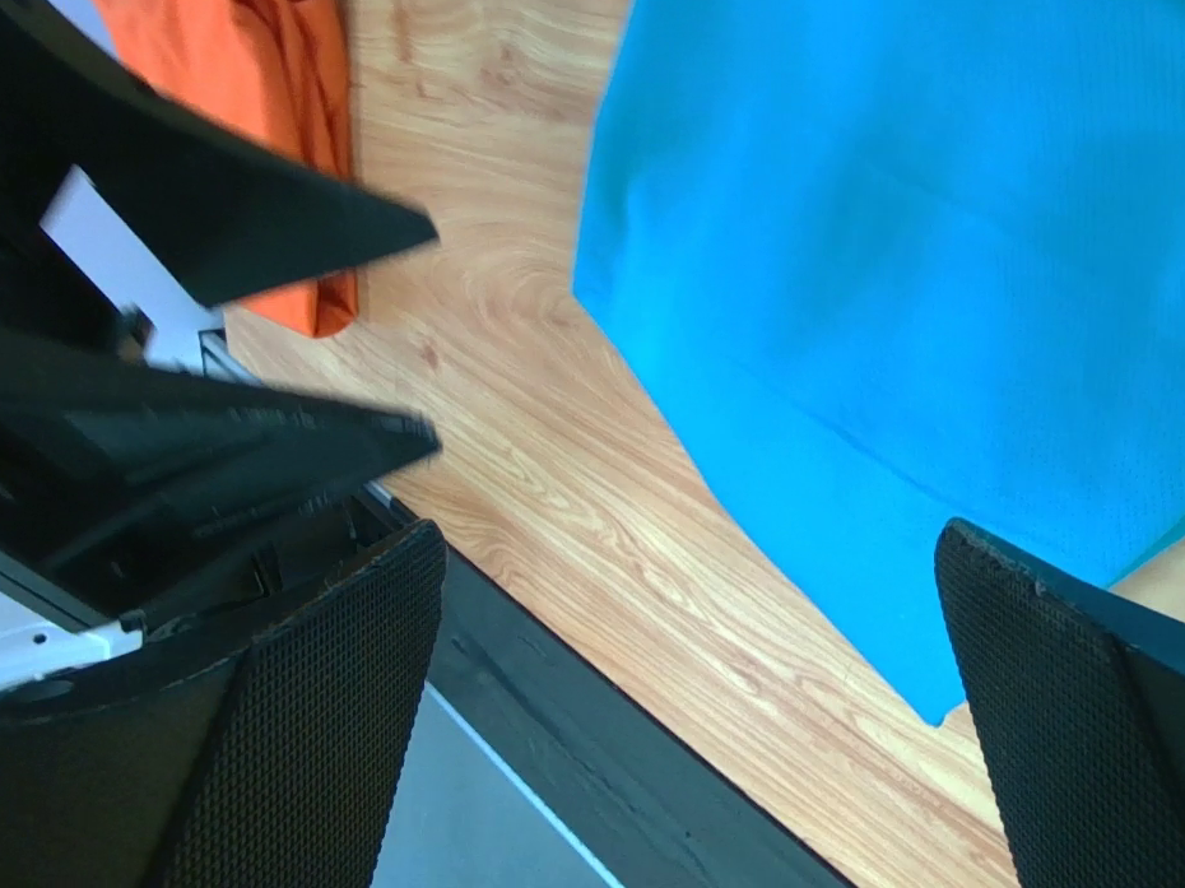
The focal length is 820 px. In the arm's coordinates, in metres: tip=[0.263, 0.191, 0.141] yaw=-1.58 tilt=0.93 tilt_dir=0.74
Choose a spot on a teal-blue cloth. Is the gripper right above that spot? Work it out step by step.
Teal-blue cloth: pixel (1041, 229)
Where the gripper would land: (982, 408)
Gap right in the picture ~ 0.013 m
Gap up in the picture ~ 0.050 m
Picture right, in the arm's axes = (cos(yaw), sin(yaw)) = (cos(-1.58), sin(-1.58)) = (-0.009, -1.000)
Picture up, in the arm's axes = (-sin(yaw), cos(yaw)) = (1.000, -0.009)
Move = gap right * picture right + gap up * picture up = 0.013 * (-0.009, -1.000) + 0.050 * (1.000, -0.009) = (0.050, -0.013) m
Target = tip + move = (0.263, 0.191) + (0.050, -0.013) = (0.313, 0.178) m
Distance to move = sqrt(0.050**2 + (-0.013)**2) = 0.052 m
Lined up (within 0.02 m)? 0.052 >= 0.02, so no
